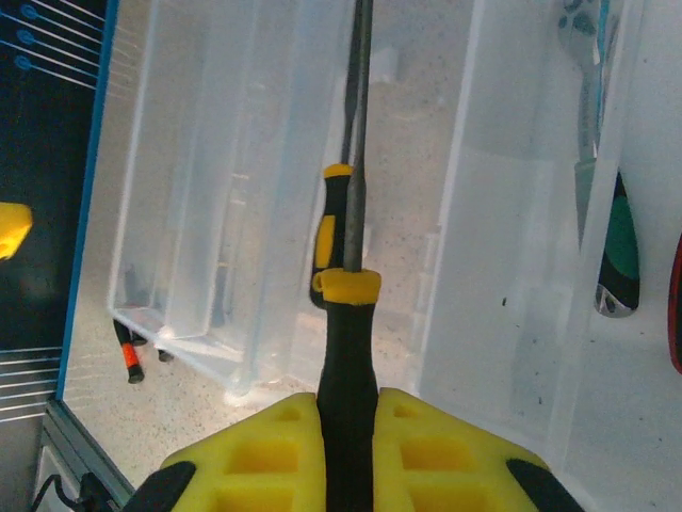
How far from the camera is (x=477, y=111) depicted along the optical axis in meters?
0.23

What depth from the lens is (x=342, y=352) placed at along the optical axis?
3.33 inches

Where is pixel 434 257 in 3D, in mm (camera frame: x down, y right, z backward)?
(-2, 52, -237)

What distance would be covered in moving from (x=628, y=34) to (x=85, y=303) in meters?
0.67

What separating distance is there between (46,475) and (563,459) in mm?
771

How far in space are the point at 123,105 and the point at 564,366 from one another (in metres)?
0.61

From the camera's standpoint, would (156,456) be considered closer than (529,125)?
No

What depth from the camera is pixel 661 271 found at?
0.549 ft

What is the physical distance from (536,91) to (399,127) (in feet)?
0.27

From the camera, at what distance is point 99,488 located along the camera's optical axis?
19.77 inches

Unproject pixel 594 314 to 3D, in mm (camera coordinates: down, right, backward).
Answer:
(24, 111, -182)

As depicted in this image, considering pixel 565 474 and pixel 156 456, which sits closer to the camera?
pixel 565 474

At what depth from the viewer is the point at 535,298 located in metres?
0.20

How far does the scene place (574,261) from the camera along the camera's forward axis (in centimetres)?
19.0

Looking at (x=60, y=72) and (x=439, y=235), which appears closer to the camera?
(x=439, y=235)

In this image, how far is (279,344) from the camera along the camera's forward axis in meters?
0.15

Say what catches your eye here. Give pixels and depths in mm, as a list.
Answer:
- silver ratchet wrench (585, 101): 188 mm

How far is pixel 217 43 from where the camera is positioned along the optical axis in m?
0.18
